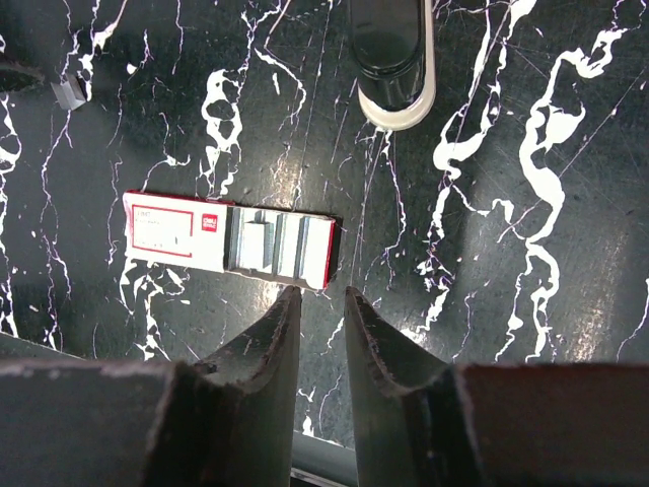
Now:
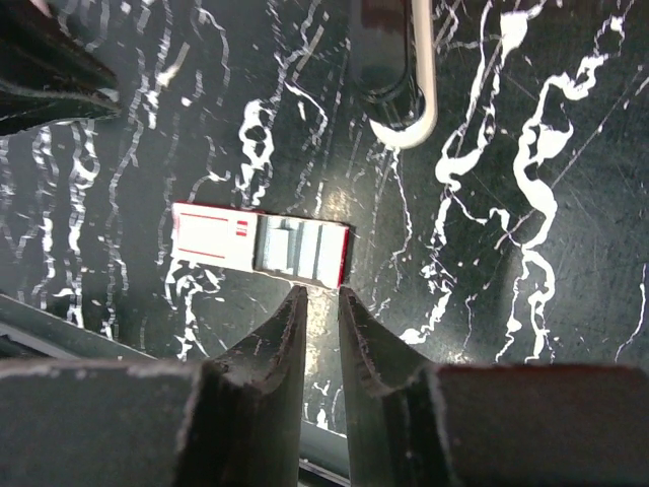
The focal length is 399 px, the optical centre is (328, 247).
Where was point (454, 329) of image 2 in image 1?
[452, 328]
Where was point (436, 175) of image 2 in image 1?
[434, 161]
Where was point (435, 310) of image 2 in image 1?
[431, 310]
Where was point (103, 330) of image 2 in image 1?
[46, 339]
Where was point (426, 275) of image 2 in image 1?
[422, 272]
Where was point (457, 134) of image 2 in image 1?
[458, 115]
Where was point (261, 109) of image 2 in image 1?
[225, 80]
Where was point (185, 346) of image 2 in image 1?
[146, 354]
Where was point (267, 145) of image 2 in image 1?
[235, 124]
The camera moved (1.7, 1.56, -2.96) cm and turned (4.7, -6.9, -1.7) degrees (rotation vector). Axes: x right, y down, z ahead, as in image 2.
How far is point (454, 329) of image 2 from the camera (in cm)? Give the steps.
Same point in image 1: (452, 328)
Lens distortion: small
Corrected for the turn = (452, 328) rotated by (-4.7, 6.9, 1.7) degrees = (507, 372)
Disparity in x = 507 - 454 = 53 px
Pixels from centre = 507 - 328 = 179 px
Depth = (focal length * move right - pixels from centre * move ahead) / disparity = (399 * 1.7 - 179 * (-2.96)) / 53 = (678.3 - (-529.84)) / 53 = 1208.14 / 53 = 22.8 cm
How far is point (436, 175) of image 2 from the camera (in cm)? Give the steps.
Same point in image 1: (434, 161)
Lens distortion: small
Corrected for the turn = (434, 161) rotated by (-4.7, 6.9, 1.7) degrees = (488, 196)
Disparity in x = 488 - 436 = 52 px
Pixels from centre = 488 - 328 = 160 px
Depth = (focal length * move right - pixels from centre * move ahead) / disparity = (399 * 1.7 - 160 * (-2.96)) / 52 = (678.3 - (-473.6)) / 52 = 1151.9 / 52 = 22.2 cm
